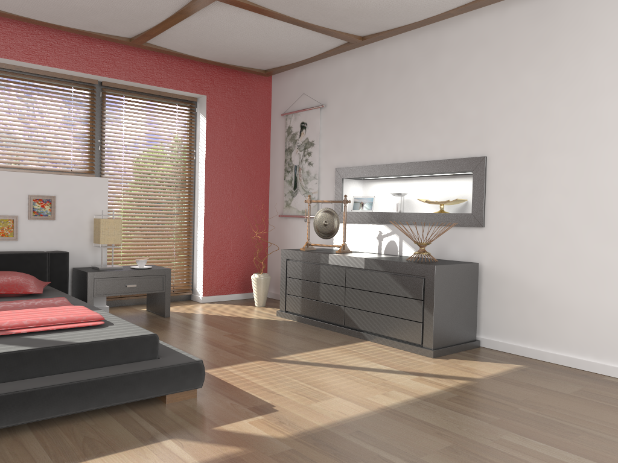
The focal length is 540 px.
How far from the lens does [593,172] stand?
3.28 metres

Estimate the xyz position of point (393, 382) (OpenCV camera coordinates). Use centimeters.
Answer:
(46, 83, 295)

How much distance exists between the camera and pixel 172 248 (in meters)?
5.41

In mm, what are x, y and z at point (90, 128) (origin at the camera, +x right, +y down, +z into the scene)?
(-1990, -939, 4882)

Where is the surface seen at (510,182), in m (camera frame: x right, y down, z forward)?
(1.39, -0.34, 3.70)

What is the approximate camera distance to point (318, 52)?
4.76 metres

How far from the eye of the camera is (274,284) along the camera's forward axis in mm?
5854

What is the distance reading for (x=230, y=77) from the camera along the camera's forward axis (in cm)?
556

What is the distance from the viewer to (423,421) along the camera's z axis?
7.85 feet

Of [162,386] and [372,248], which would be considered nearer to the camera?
[162,386]

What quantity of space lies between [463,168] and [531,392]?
174 centimetres

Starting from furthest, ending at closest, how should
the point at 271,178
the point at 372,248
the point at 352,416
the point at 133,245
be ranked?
the point at 271,178, the point at 133,245, the point at 372,248, the point at 352,416

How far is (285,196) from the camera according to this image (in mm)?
5666

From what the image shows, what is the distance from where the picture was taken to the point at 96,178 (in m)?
4.65

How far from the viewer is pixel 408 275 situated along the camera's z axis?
3.70 metres

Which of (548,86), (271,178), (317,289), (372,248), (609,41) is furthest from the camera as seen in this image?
(271,178)

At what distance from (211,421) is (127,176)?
3.41m

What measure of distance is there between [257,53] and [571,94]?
2.57 metres

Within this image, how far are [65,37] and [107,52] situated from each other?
1.18 ft

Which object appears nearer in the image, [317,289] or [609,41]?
[609,41]

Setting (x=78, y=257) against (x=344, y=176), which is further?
(x=344, y=176)

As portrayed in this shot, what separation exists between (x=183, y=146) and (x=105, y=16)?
1764 millimetres

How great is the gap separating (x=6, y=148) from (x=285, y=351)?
2.93 metres
